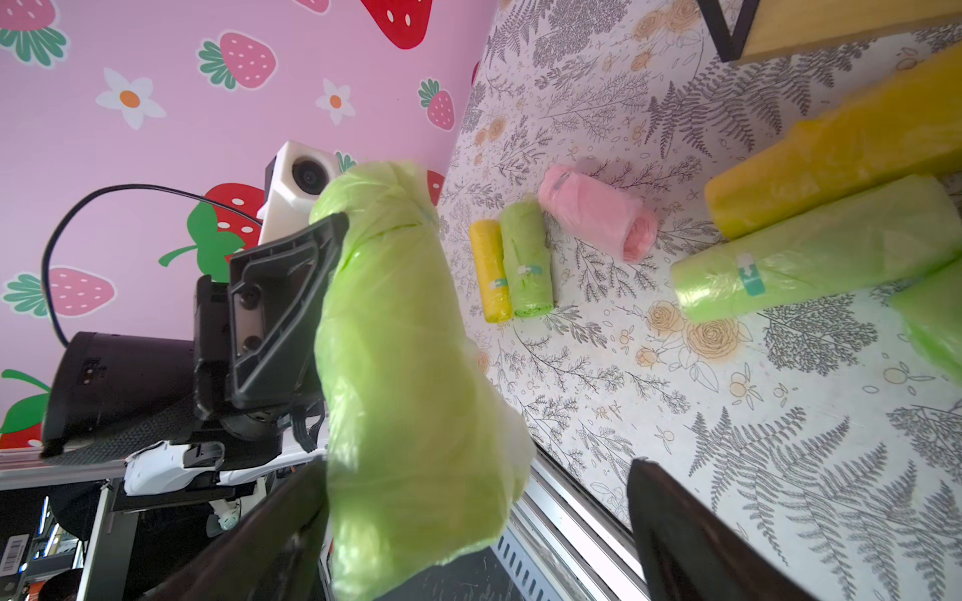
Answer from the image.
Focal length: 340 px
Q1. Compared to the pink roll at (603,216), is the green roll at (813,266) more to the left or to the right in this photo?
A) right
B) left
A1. A

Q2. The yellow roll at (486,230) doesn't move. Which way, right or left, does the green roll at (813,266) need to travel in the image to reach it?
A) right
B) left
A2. B

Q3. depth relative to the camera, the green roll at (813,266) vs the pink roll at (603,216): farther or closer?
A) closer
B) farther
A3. A

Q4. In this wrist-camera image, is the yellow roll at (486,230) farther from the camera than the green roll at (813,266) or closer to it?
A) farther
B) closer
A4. A

